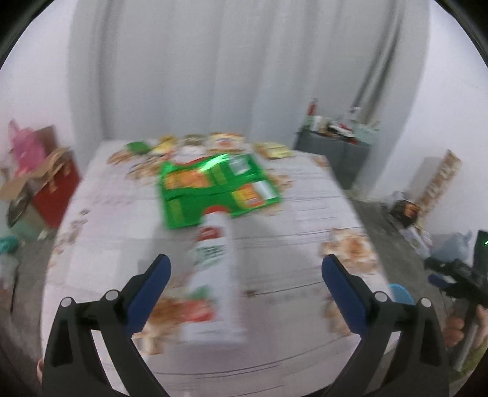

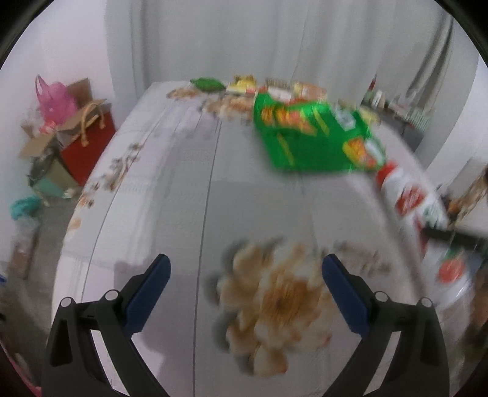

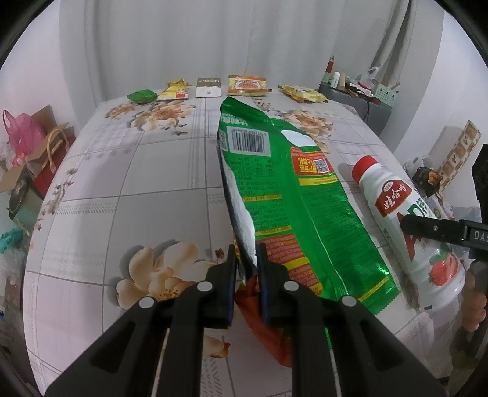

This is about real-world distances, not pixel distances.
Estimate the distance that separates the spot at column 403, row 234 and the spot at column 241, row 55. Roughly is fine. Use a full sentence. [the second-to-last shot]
Going straight from the spot at column 403, row 234 to the spot at column 241, row 55 covers 98 cm.
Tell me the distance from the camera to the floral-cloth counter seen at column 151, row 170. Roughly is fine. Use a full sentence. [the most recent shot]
The camera is separated from the floral-cloth counter seen at column 151, row 170 by 20 cm.
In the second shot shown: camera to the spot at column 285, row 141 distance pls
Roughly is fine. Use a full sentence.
From the look of it, the spot at column 285, row 141 is 22 cm from the camera.
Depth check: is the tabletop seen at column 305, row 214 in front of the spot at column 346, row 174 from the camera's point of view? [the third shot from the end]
Yes
